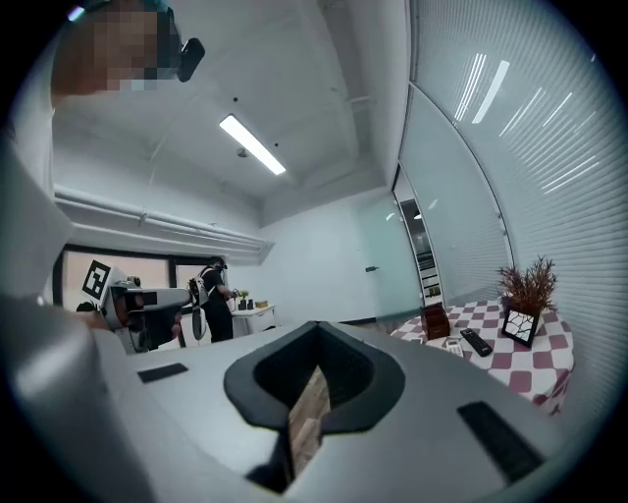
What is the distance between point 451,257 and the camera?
1.119 meters

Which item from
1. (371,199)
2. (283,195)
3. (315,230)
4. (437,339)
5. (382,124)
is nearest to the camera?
(437,339)

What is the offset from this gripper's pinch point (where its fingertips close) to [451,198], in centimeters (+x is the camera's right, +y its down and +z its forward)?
(106.9, -46.6, 80.3)

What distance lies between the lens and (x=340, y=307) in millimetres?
2764

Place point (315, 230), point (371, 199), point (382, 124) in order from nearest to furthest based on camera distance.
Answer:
point (382, 124) → point (371, 199) → point (315, 230)

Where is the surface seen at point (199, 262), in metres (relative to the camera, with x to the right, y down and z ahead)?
(-2.107, 0.211, 2.242)

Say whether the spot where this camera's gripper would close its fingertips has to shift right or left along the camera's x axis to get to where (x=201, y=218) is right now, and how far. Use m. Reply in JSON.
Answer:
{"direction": "left", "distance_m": 2.077}

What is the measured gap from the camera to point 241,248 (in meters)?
3.048

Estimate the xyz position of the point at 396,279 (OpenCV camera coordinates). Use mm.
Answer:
(1405, 509, 2449)

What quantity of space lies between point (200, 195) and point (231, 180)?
0.807 metres

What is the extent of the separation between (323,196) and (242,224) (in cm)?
193.5

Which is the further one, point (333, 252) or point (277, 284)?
point (277, 284)

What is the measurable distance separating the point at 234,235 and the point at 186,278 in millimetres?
1096

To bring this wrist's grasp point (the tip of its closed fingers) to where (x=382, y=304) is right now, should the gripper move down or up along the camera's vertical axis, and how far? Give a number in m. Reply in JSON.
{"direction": "down", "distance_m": 0.910}

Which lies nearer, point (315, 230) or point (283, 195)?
point (315, 230)

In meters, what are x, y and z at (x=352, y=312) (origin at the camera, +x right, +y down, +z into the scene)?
(0.660, 1.177, 2.669)

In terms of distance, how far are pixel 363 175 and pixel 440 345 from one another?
3197 mm

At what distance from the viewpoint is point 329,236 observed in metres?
2.976

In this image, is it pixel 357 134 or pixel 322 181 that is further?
pixel 322 181

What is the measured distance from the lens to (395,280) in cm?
245.4

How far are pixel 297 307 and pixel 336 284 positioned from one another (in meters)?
1.003

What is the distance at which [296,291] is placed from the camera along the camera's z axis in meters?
3.127

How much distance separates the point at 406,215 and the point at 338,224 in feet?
4.773

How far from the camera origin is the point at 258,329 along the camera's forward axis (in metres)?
2.884

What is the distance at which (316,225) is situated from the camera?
310.4 cm

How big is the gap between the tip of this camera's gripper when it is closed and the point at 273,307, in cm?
255.7

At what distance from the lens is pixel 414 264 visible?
2369 mm
